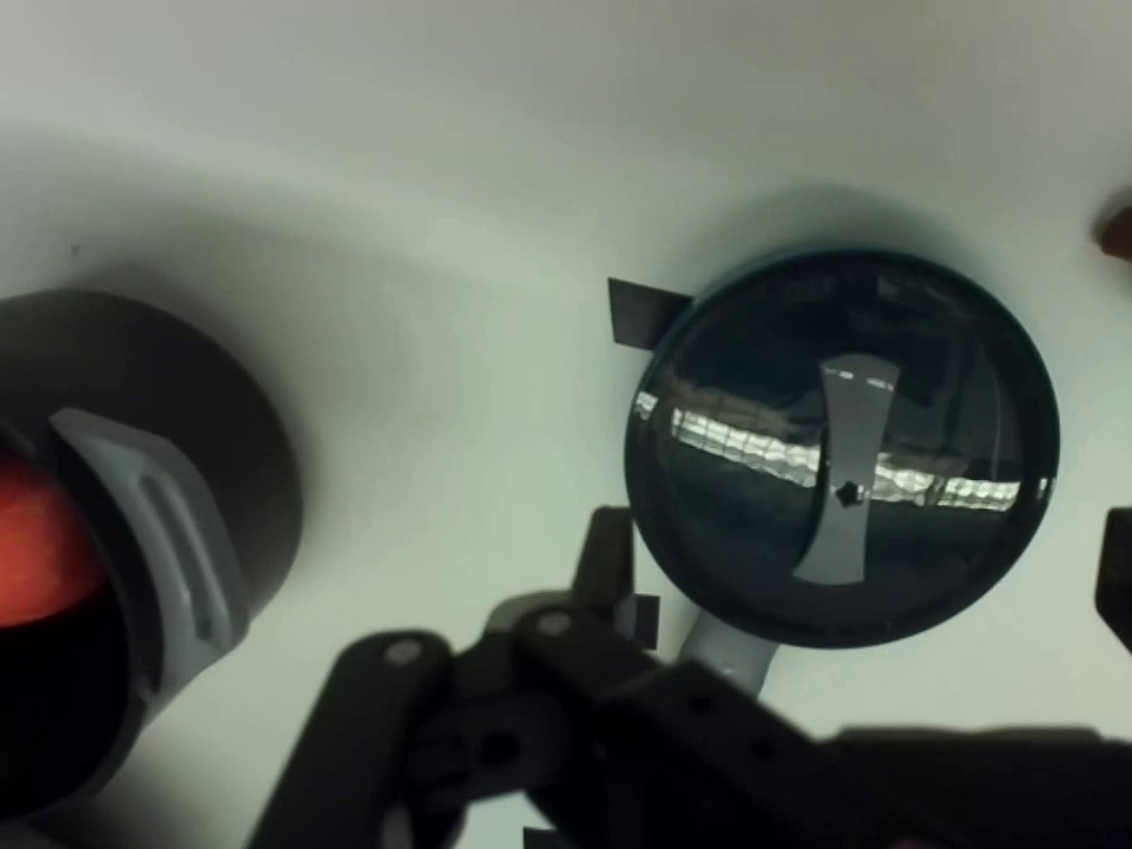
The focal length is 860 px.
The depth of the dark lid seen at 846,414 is 0.21 metres.
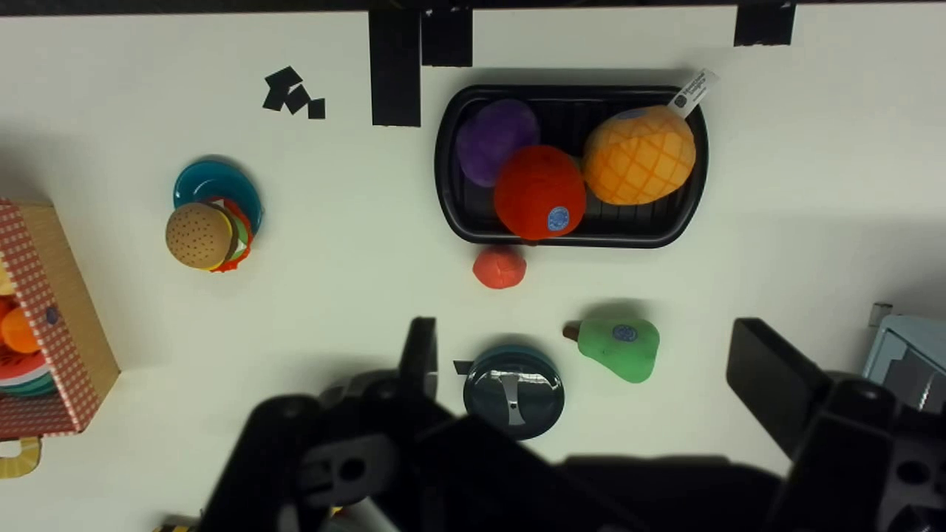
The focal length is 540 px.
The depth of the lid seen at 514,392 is 0.60 metres.
